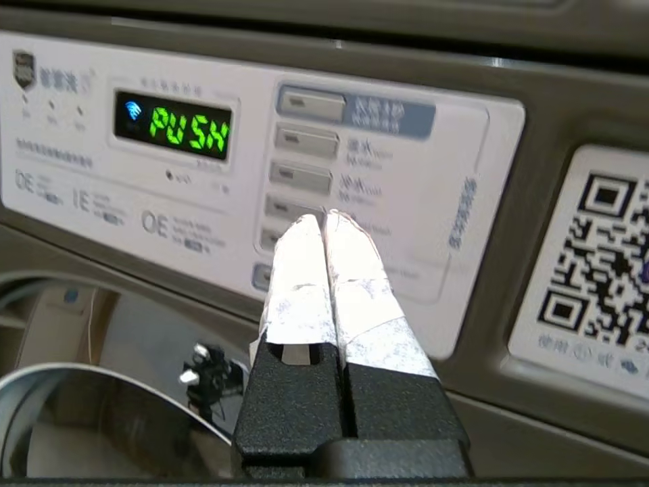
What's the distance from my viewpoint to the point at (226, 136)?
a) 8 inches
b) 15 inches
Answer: a
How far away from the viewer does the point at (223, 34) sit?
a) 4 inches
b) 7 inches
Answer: b
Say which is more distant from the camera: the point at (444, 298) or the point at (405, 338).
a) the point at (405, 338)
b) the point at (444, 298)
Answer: b
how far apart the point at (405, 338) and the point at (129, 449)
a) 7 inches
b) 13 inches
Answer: b
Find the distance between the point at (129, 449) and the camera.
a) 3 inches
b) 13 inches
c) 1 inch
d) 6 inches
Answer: b
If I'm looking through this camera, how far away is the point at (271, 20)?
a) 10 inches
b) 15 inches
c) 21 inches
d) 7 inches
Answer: d
